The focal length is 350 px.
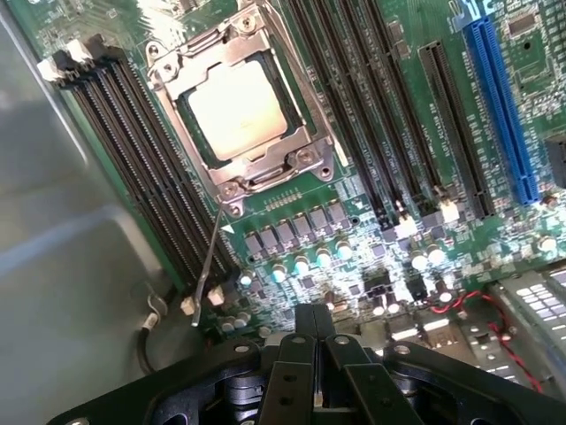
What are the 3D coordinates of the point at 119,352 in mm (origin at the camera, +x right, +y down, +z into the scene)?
(-83, 70, 176)

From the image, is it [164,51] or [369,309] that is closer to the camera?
[164,51]

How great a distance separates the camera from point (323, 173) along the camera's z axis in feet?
0.617

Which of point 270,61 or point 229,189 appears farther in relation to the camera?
point 229,189

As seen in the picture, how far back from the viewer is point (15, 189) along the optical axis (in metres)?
0.153

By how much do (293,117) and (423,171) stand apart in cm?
7.2

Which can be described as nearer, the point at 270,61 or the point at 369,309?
the point at 270,61

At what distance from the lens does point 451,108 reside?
0.161 metres

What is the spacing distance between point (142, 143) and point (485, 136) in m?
0.180

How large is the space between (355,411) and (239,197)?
0.135 meters

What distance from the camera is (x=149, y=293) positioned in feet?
0.696

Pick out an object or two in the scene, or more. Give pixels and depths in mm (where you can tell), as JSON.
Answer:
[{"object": "thin wire locking lever", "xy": [209, 257]}, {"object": "cpu cover", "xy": [270, 169], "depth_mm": 184}]

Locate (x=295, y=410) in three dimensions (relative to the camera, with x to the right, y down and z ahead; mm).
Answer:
(3, 41, 72)

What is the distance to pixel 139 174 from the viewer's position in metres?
0.201

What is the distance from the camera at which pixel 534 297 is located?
0.173 metres

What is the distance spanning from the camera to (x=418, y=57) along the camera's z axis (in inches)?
6.44

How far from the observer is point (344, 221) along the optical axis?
0.636ft

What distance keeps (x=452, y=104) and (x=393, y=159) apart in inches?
1.44
